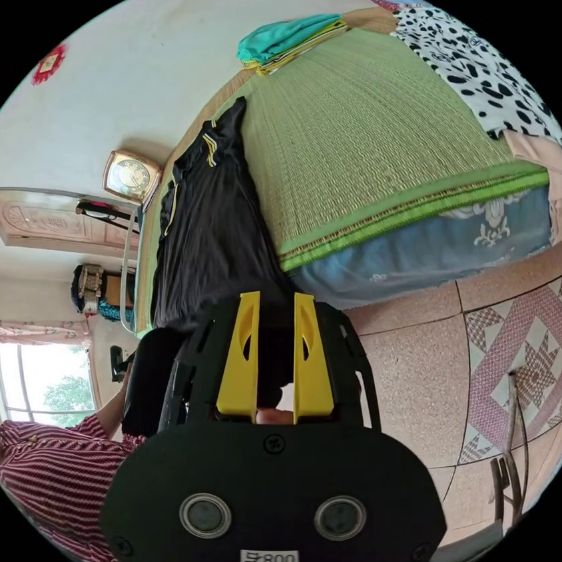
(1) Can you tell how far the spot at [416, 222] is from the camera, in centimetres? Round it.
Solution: From where the picture was taken, the spot at [416, 222] is about 12 cm away.
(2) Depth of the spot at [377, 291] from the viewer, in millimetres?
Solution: Relative to the camera, the spot at [377, 291] sits at a depth of 246 mm.
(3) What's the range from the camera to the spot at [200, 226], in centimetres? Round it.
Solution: Along the camera's viewing axis, the spot at [200, 226] is 33 cm out.
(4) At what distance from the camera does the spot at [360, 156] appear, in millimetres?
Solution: The z-distance from the camera to the spot at [360, 156] is 156 mm.
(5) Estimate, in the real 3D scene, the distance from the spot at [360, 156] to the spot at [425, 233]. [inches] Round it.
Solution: In the real scene, the spot at [360, 156] and the spot at [425, 233] are separated by 4 in, point to point.
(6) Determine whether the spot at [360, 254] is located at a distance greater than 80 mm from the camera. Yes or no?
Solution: Yes
